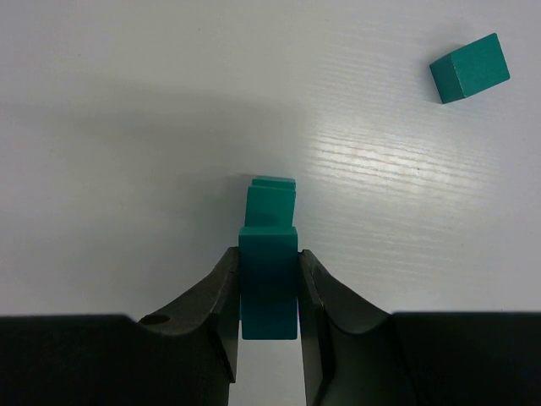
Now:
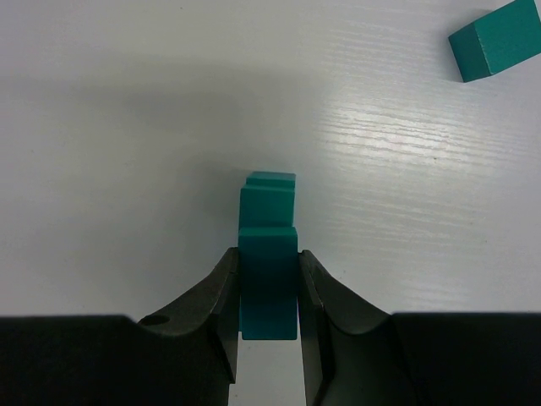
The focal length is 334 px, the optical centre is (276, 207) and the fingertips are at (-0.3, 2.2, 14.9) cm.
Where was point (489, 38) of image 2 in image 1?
[462, 67]
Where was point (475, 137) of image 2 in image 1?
[453, 151]
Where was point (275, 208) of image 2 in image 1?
[276, 207]
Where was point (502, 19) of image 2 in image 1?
[473, 52]
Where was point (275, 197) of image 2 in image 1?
[277, 196]
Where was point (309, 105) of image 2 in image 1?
[308, 118]
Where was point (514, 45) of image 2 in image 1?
[483, 73]
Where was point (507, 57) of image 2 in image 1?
[478, 83]
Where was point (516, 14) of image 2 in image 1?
[484, 49]
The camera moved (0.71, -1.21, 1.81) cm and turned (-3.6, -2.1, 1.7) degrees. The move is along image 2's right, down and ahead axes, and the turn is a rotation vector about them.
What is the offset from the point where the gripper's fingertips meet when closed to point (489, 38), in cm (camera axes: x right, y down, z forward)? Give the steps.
Same point in image 1: (462, 67)
Lens distortion: small
Without the rotation = (462, 67) rotated by (3.6, 2.1, -1.7) degrees = (480, 32)
Parallax in x = 480 - 489 = -9 px, too small to triangulate
Estimated depth: about 14.2 cm
Right of the camera: about 9.2 cm
Down from the camera: about -7.3 cm
Offset = (right, down, depth) - fingertips = (9.2, -7.3, 14.2) - (-0.3, 2.2, 14.9) = (9.5, -9.5, -0.7) cm
Would the fingertips close on that exact spot? no
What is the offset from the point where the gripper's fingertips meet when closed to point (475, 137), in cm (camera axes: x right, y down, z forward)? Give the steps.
Same point in image 1: (453, 151)
Lens distortion: small
Without the rotation = (453, 151) rotated by (3.6, 2.1, -1.7) degrees = (469, 122)
Parallax in y = 122 - 137 = -15 px
Pixels from centre = 122 - 207 = -85 px
Depth = (focal length * move down - pixels from centre * move ahead) / parallax = (334 * (-1.21) - (-85) * 1.81) / (-15) = (-404.14 - (-153.85)) / (-15) = -250.29 / (-15) = 16.7 cm
Right of the camera: about 10.1 cm
Down from the camera: about -3.5 cm
Offset = (right, down, depth) - fingertips = (10.1, -3.5, 16.7) - (-0.3, 2.2, 14.9) = (10.4, -5.7, 1.8) cm
Would the fingertips close on that exact spot? no
